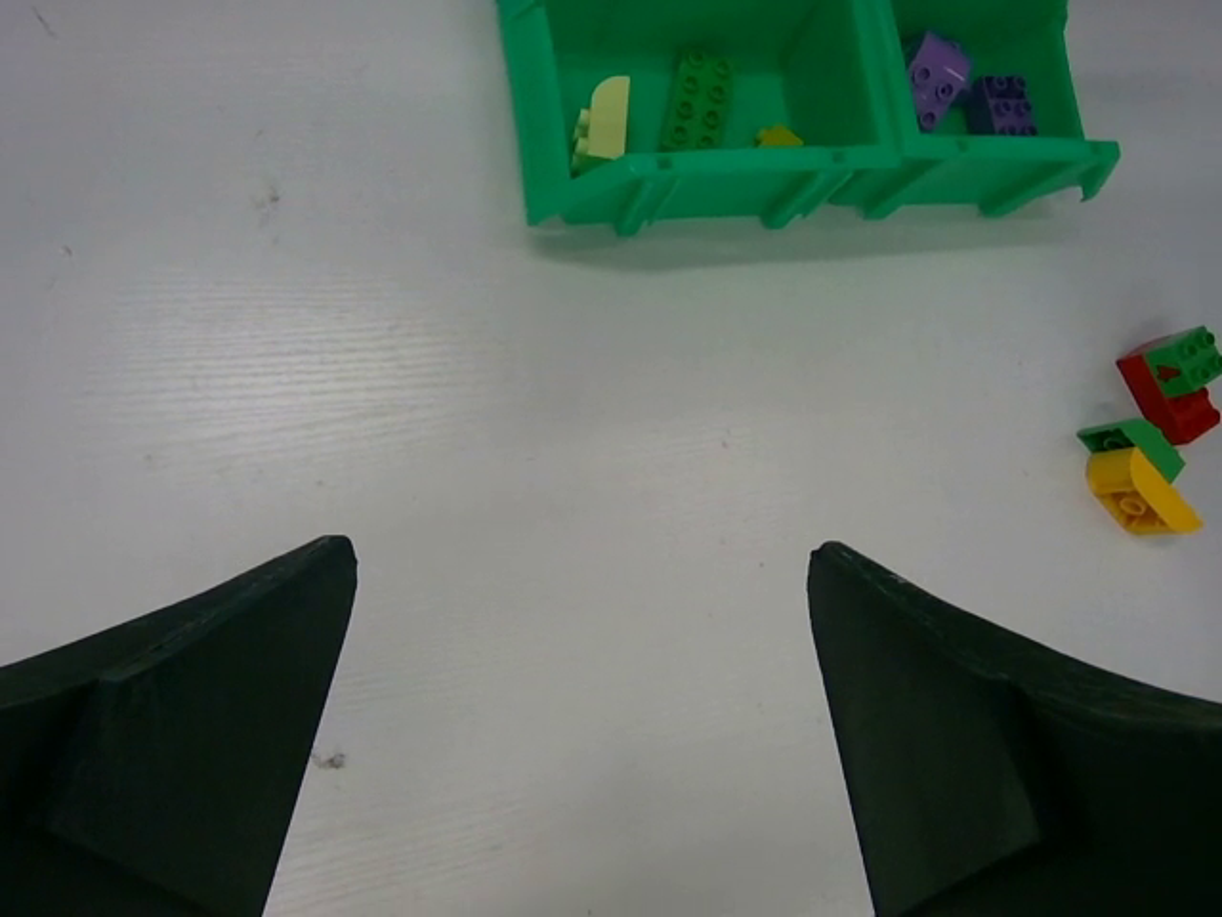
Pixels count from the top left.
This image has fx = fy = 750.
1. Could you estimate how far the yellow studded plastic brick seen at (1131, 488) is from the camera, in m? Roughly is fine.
0.43
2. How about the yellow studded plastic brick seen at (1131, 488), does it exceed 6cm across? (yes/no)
No
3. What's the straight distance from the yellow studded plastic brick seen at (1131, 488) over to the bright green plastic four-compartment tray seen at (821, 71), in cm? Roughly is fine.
30
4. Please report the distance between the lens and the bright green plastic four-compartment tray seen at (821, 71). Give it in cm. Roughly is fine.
40
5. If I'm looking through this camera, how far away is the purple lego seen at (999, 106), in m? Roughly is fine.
0.45
